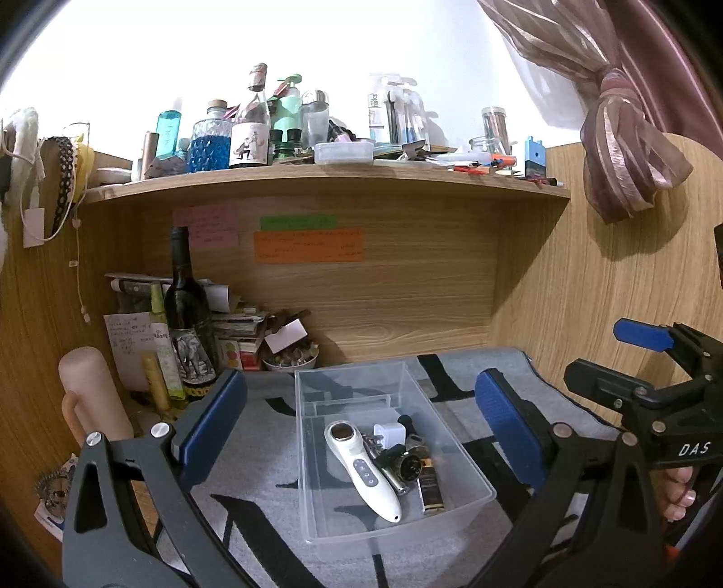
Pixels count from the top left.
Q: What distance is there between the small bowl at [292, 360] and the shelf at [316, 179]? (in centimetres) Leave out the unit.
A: 30.4
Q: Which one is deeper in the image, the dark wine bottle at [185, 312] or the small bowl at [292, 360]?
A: small bowl
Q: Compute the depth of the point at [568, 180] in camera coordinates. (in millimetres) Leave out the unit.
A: 342
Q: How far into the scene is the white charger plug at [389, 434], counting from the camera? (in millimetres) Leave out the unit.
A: 305
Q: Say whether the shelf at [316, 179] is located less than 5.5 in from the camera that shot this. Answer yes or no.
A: no
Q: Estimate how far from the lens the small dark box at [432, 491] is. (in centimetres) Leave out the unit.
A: 23.6
